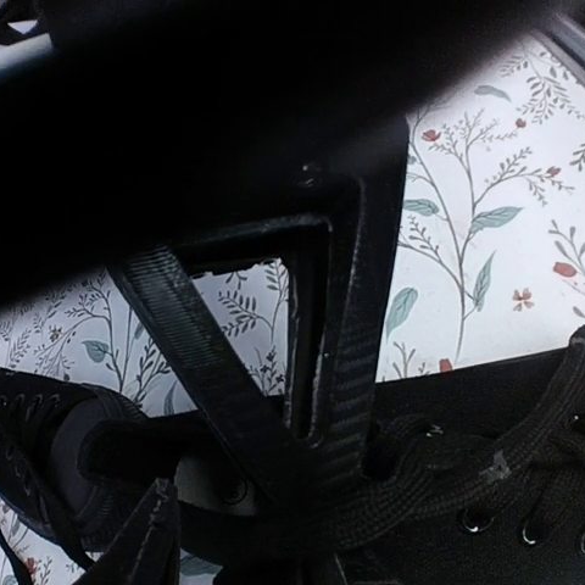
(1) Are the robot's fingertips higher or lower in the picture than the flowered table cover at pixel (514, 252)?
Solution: lower
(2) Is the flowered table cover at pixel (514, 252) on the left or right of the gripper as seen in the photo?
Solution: right
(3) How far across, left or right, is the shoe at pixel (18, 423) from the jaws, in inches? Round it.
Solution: left by 5 inches
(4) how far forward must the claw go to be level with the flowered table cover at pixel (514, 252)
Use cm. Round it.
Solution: 9 centimetres
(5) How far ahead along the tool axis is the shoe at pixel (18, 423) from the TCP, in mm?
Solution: 77 millimetres
